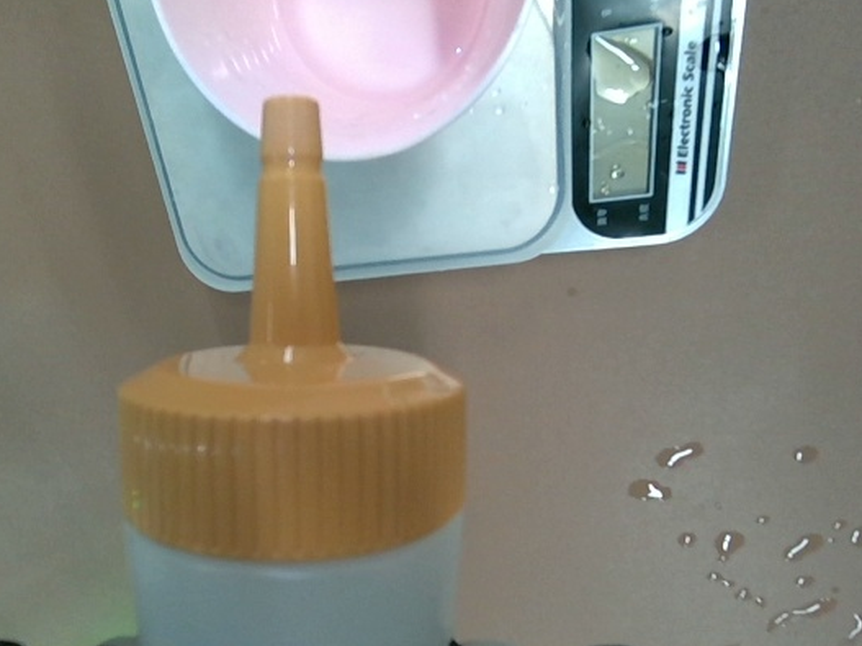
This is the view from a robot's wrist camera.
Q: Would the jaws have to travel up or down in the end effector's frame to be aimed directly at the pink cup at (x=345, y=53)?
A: up
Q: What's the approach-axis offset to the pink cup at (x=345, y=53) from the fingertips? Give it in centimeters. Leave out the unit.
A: 5.1
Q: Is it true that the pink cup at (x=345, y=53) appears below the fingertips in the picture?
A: no
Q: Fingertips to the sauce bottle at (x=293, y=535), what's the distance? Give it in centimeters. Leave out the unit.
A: 8.6
